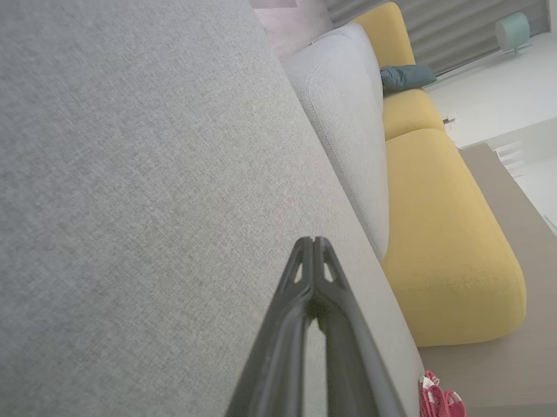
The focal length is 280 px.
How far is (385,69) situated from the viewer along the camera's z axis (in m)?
2.227

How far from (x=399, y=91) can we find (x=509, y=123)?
2.821 feet

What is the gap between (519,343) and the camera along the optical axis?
0.726 meters

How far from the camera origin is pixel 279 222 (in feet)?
0.811

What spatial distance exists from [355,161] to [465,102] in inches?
86.86

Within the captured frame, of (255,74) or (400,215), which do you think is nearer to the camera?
(255,74)

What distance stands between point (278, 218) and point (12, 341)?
0.177 meters

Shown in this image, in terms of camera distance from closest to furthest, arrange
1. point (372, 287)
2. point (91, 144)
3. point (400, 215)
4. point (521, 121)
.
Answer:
point (91, 144)
point (372, 287)
point (400, 215)
point (521, 121)

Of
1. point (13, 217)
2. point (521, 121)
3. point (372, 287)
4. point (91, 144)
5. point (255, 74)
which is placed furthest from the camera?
point (521, 121)

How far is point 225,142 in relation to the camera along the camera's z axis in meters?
0.220

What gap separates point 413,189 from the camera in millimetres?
1080

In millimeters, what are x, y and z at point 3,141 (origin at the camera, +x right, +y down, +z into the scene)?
(-104, -25, 116)

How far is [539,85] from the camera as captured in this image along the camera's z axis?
1.855 meters

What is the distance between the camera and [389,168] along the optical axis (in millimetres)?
1311

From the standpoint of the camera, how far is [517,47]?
7.836ft

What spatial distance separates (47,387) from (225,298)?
9.0 centimetres

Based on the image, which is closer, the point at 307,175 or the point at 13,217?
the point at 13,217

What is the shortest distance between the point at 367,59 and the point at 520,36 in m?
1.920

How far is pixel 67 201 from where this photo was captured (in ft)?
0.419

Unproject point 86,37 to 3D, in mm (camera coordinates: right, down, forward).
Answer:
(-98, -87, 155)

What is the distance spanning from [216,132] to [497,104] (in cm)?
251.9

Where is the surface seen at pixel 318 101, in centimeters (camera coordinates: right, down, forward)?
(8.6, -22.8, 60.6)

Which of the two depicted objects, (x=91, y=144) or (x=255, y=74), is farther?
(x=255, y=74)
